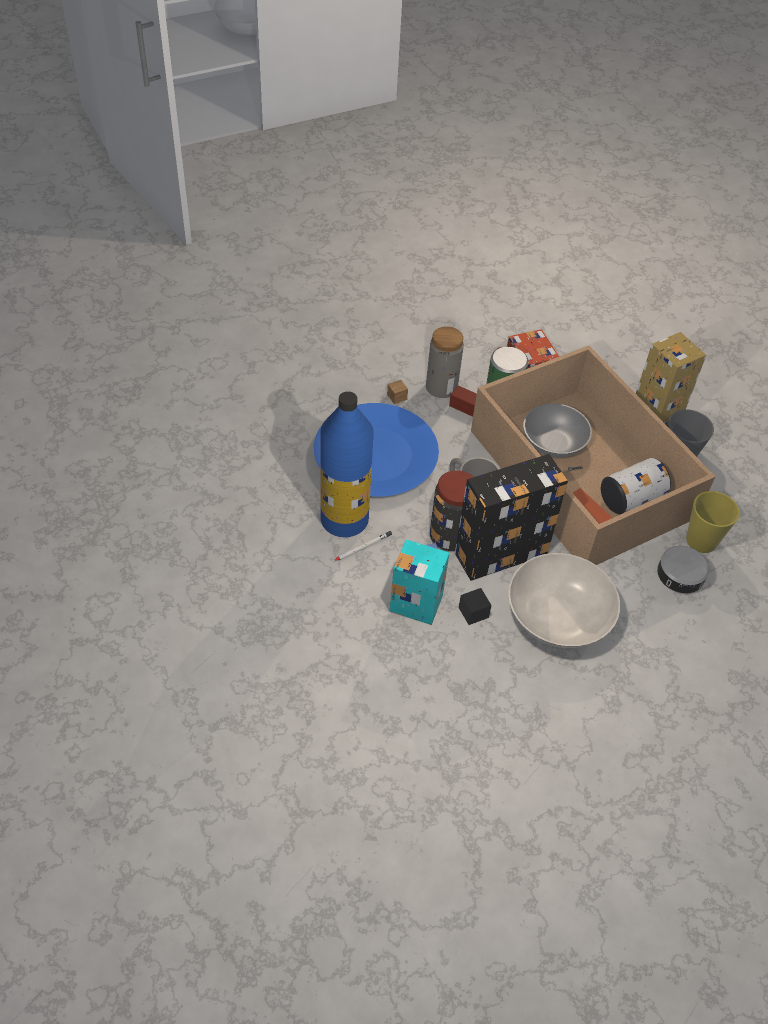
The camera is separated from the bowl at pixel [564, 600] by 1.85 m.
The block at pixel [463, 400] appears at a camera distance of 2.10 m.
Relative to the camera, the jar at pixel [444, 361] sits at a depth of 2.06 m.
